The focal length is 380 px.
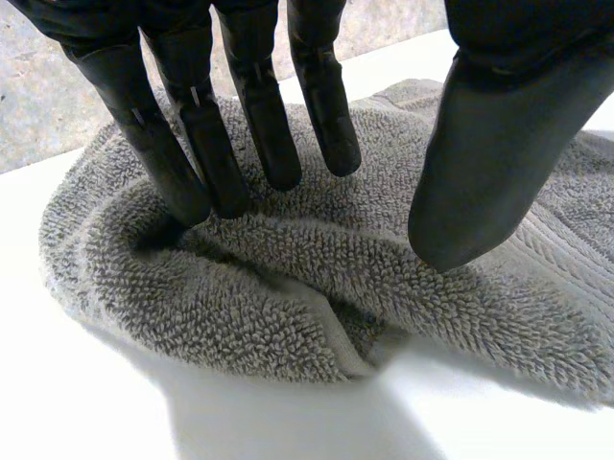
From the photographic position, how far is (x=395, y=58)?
718 millimetres

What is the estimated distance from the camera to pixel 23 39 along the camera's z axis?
1.740 ft

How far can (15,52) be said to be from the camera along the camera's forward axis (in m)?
0.532

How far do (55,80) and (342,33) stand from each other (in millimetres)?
515

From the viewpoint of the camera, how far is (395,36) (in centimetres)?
81.0

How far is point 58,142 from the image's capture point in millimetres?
592

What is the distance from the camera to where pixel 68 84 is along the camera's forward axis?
22.53 inches

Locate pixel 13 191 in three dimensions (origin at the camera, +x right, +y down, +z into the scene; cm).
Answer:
(-35.2, -5.0, 44.7)

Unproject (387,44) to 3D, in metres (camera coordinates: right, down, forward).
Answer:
(0.170, -0.407, 0.806)

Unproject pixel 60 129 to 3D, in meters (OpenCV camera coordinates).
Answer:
(-0.389, -0.163, 0.589)

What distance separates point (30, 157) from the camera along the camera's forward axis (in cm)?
58.2

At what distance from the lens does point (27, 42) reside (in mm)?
533

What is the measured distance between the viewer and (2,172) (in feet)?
1.874
